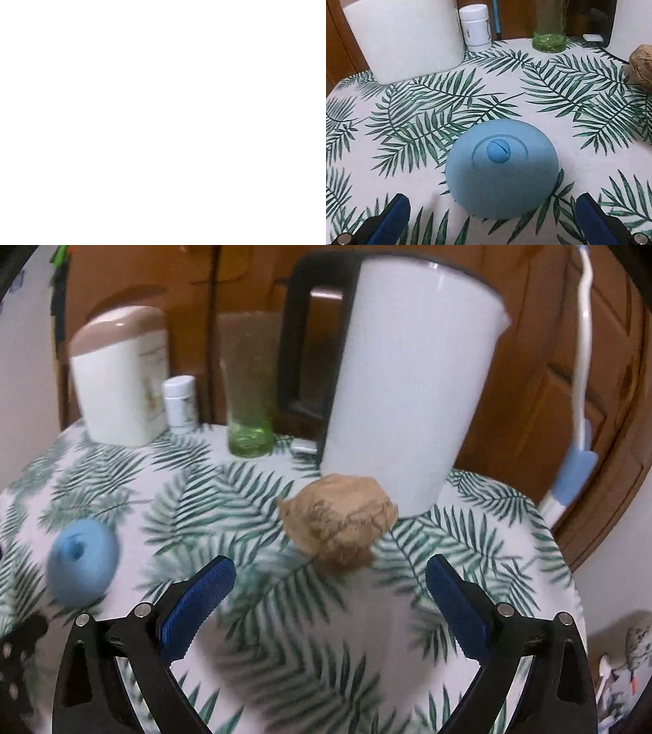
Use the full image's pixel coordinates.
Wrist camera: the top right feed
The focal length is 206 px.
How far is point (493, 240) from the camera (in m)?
0.130
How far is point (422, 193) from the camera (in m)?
0.160
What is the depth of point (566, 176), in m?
0.155
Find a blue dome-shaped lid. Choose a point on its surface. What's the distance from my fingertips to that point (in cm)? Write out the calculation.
Where the fingertips would meet: at (490, 192), depth ≈ 13.1 cm
Blue dome-shaped lid: at (501, 169), depth ≈ 15.4 cm
Ahead = object depth − fingertip depth = 15.4 − 13.1 = 2.3 cm
Right of the fingertips ≈ 0.9 cm
Down from the fingertips ≈ -1.2 cm
Distance = √(ahead² + right² + down²) = √(2.3² + 0.9² + (-1.2)²) = 2.7 cm
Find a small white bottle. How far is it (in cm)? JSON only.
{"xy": [475, 27], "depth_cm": 27.4}
